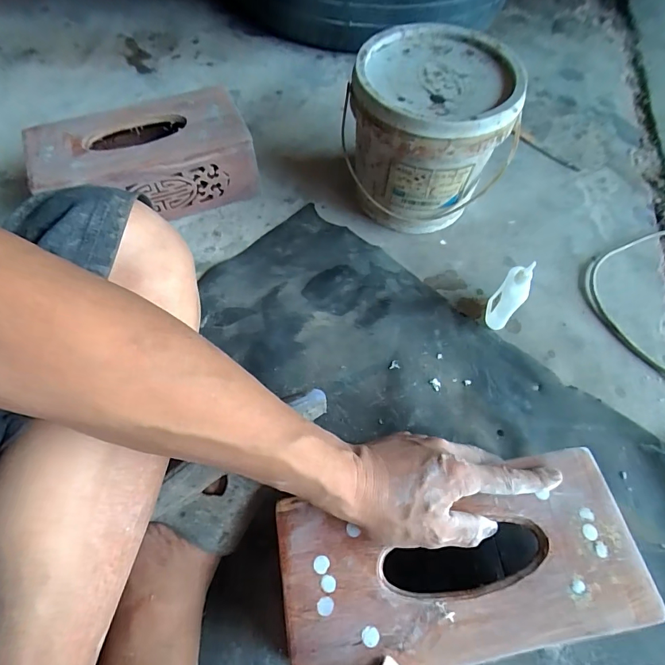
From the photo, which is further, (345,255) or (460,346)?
(345,255)

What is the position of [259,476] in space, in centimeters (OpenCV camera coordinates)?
(-4.5, 8.9, 25.0)

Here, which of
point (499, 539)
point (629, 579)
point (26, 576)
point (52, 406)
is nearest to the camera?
point (52, 406)

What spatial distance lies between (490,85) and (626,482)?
448 millimetres

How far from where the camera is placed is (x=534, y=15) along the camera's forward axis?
84.6 cm

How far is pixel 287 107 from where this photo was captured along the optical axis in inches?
27.67

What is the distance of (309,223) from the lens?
56.8 centimetres

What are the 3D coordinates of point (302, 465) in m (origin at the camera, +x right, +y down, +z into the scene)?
(-0.018, 0.081, 0.245)

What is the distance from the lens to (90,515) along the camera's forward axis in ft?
0.842

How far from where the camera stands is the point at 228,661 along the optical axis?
1.097 feet

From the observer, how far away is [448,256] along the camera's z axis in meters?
0.549

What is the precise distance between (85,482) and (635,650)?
46.0 cm

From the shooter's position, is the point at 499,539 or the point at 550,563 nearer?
the point at 550,563

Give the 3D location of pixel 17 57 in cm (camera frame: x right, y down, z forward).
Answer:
(-57.4, -50.1, 73.7)

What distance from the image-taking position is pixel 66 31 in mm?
806

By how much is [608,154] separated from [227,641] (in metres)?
0.837

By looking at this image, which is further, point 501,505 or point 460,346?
point 460,346

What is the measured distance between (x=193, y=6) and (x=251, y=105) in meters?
0.390

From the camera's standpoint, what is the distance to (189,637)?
29.9cm

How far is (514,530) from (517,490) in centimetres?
12.4

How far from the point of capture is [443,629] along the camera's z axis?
27.4 centimetres

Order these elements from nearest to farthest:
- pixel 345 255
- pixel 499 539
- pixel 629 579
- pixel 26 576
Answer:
pixel 26 576 → pixel 629 579 → pixel 499 539 → pixel 345 255

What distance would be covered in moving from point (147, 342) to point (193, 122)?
42.6cm
